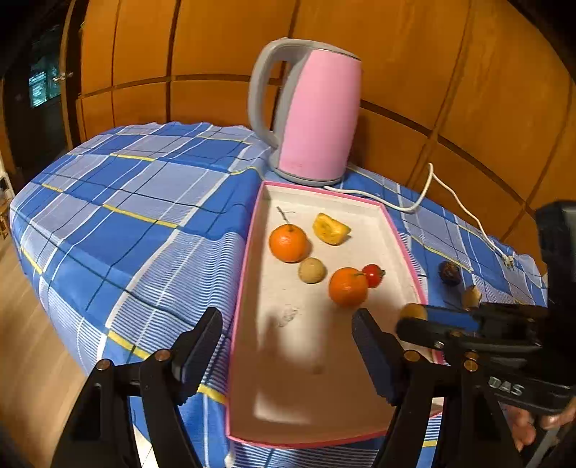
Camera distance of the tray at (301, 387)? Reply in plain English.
The estimated depth of the tray at (301, 387) from the camera is 0.153 m.
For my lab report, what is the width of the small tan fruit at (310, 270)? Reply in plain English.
Side to side, the width of the small tan fruit at (310, 270) is about 0.028 m.
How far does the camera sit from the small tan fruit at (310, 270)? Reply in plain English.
The z-distance from the camera to the small tan fruit at (310, 270) is 0.215 m.
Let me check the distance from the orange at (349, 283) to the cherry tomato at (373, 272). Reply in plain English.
As the crow flies, the orange at (349, 283) to the cherry tomato at (373, 272) is 0.046 m.
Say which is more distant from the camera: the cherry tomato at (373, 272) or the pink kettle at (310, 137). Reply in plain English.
Depth comparison of the cherry tomato at (373, 272) and the pink kettle at (310, 137): the farther is the pink kettle.
